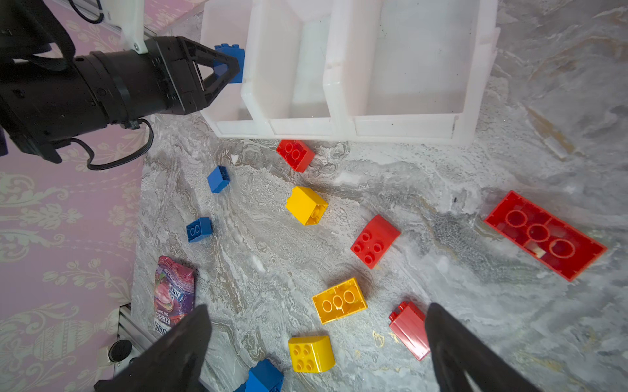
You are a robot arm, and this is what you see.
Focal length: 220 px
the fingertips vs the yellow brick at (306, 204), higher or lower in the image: Lower
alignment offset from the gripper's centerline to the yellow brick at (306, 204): 0.9 cm left; 5.1 cm down
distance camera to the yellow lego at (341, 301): 26.1 cm
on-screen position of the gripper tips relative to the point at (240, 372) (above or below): Above
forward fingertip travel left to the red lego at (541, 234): 7.6 cm
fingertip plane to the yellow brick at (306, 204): 17.8 cm
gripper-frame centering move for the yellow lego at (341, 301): 3.2 cm right; 13.9 cm down
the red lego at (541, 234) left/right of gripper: Right
